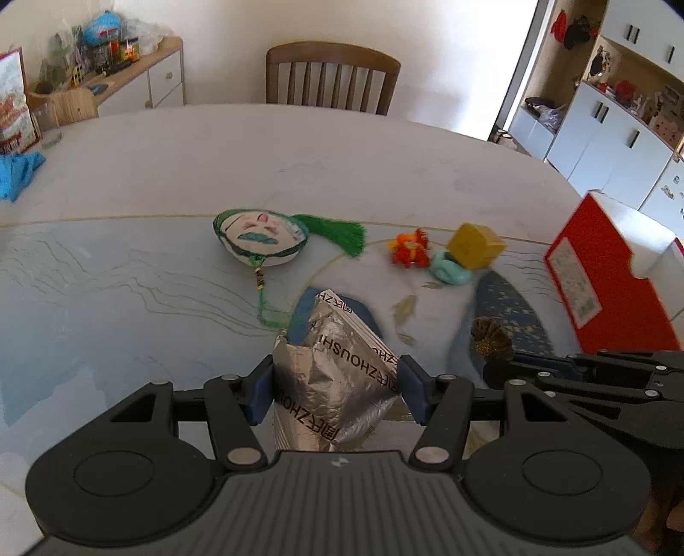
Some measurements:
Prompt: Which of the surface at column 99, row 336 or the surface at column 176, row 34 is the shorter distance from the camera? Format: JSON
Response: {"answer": "surface at column 99, row 336"}

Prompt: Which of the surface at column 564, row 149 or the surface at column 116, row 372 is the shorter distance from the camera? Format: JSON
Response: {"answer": "surface at column 116, row 372"}

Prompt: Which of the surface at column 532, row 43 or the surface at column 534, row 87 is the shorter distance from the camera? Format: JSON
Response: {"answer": "surface at column 532, row 43"}

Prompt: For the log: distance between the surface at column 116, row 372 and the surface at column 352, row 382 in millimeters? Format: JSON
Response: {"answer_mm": 182}

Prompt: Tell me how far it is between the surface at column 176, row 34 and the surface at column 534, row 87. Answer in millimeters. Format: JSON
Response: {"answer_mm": 2947}

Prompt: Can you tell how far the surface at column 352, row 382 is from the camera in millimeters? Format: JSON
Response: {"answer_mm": 124}

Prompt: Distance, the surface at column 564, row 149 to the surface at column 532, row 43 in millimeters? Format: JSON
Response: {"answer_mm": 1099}

